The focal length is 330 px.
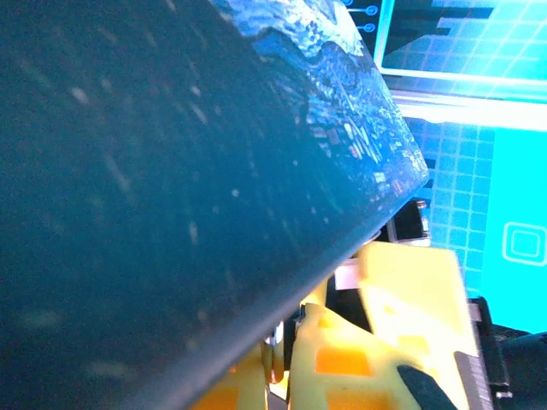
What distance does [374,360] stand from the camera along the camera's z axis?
0.207 ft

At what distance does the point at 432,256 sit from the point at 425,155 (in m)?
0.66

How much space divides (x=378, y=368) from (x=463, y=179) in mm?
715

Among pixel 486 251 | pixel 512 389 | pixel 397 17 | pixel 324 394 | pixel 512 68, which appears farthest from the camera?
pixel 486 251

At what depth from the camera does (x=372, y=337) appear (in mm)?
72

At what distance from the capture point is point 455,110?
2.237 feet

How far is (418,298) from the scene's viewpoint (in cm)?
9.5

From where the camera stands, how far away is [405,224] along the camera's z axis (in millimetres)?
191

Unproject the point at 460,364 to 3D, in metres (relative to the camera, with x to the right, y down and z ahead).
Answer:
(0.054, 0.046, 0.095)

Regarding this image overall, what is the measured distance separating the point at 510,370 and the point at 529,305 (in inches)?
20.71

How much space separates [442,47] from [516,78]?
156mm

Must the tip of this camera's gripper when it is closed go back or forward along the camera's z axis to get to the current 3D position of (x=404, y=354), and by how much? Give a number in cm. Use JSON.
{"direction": "back", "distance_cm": 2.8}

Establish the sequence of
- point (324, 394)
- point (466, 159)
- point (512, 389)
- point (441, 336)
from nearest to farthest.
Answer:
1. point (324, 394)
2. point (441, 336)
3. point (512, 389)
4. point (466, 159)

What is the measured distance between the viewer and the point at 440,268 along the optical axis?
0.341 ft

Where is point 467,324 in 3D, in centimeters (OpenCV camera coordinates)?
(5.6, 3.4, 9.4)

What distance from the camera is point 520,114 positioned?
65.4 centimetres

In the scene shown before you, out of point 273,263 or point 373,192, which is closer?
point 273,263

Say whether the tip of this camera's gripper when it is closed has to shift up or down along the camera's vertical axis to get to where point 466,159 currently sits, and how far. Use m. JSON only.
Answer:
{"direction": "up", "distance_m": 0.127}

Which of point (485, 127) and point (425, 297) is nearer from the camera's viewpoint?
point (425, 297)

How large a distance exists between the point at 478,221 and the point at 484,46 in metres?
0.32

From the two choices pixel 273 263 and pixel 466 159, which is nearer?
pixel 273 263

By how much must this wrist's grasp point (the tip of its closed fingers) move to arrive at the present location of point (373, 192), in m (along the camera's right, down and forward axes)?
(0.030, -0.038, 0.012)

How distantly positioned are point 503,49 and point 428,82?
0.14 meters

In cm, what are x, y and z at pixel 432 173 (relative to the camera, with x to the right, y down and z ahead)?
(32.8, -6.4, 68.5)

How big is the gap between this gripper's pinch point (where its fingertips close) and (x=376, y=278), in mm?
31

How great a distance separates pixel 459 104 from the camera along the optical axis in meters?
0.68

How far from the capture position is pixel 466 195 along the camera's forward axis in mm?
662
